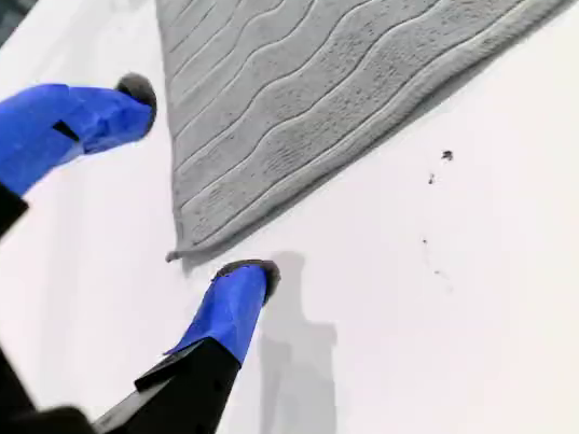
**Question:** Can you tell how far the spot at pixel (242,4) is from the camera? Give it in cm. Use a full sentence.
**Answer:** The spot at pixel (242,4) is at a depth of 34.6 cm.

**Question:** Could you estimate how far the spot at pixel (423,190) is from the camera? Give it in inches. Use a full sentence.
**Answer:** The distance from the camera to the spot at pixel (423,190) is 7.0 in.

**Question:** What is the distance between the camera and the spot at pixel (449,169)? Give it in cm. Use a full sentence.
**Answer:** The spot at pixel (449,169) appears at a camera distance of 17.2 cm.

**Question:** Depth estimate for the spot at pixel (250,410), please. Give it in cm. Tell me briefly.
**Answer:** The depth of the spot at pixel (250,410) is 18.9 cm.

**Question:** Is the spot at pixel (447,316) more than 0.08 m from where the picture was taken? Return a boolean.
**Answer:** true

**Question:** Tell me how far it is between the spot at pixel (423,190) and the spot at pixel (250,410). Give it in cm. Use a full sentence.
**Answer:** The distance separating the spot at pixel (423,190) and the spot at pixel (250,410) is roughly 10.7 cm.

